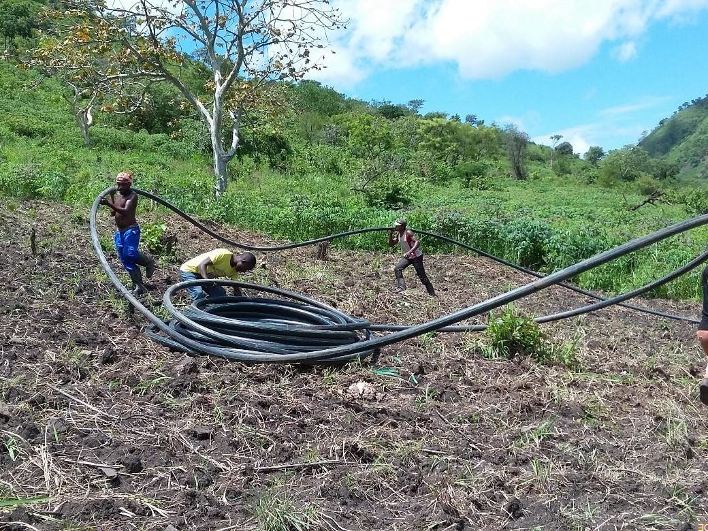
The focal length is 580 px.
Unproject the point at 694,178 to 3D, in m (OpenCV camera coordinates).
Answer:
(40.65, -10.46, 71.24)

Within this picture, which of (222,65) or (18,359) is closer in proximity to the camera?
(18,359)

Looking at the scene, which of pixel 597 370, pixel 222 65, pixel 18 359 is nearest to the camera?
pixel 18 359

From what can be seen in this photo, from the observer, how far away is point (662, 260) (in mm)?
9916

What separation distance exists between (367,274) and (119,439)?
19.2ft

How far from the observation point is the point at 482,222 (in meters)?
10.8

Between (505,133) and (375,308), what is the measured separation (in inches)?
1830

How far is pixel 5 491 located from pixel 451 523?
2250mm

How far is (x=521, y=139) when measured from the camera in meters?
47.3

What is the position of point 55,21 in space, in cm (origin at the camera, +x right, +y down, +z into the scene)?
(-601, -491, 1144)

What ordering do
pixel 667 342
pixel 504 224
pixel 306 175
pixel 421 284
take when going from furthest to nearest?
pixel 306 175, pixel 504 224, pixel 421 284, pixel 667 342

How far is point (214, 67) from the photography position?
504 inches

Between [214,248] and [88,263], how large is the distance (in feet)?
9.80

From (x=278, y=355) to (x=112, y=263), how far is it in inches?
163

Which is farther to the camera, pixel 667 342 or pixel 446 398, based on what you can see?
pixel 667 342

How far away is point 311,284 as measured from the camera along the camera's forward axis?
780 centimetres

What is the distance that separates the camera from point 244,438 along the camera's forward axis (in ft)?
11.8

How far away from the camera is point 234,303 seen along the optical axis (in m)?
5.51

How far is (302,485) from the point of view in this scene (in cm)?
318

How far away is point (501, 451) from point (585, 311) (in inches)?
86.7

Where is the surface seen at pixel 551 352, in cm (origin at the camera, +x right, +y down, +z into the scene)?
(174, 77, 521)

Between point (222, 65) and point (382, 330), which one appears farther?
point (222, 65)

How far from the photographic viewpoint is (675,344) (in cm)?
625
